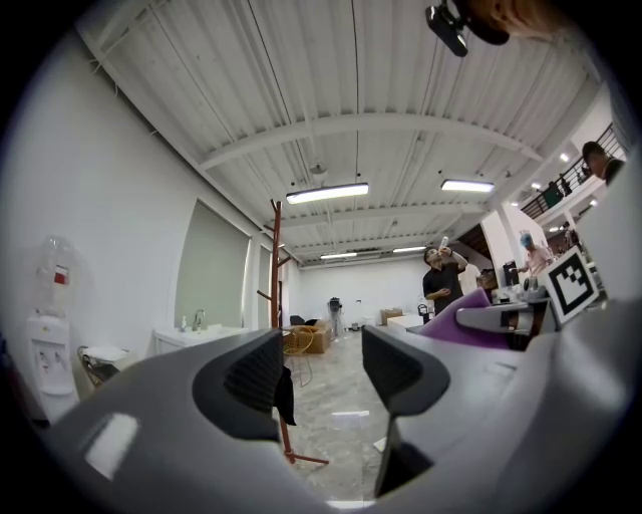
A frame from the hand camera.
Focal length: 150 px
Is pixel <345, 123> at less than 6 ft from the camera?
Yep

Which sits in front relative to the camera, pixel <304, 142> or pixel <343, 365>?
pixel <304, 142>

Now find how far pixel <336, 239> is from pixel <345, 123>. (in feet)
10.3

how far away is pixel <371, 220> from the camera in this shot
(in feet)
10.9

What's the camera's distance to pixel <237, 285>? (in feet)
8.1

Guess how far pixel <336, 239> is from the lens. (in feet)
13.7

